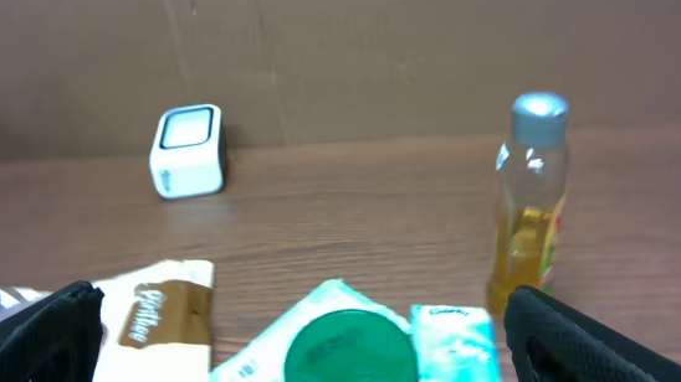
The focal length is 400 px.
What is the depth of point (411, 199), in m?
0.463
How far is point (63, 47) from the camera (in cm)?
65.3
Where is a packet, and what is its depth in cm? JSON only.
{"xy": [454, 330], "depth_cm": 26.5}
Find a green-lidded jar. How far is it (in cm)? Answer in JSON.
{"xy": [351, 346], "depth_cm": 19.1}
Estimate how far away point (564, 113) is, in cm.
24.0
